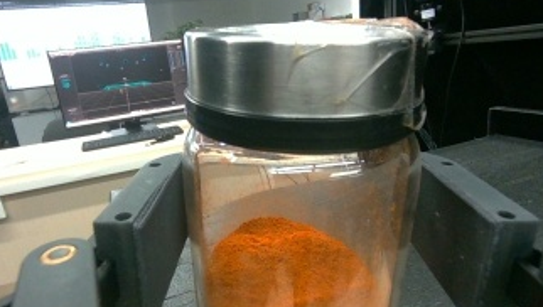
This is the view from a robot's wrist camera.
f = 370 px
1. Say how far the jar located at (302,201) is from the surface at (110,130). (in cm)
Around 179.4 centimetres
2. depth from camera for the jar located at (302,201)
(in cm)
Around 7.1 centimetres
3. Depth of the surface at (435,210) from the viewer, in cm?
Around 8.7 centimetres
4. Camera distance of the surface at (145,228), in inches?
Around 2.8 inches
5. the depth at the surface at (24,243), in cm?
Around 123.3 centimetres
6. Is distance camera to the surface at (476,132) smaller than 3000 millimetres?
Yes
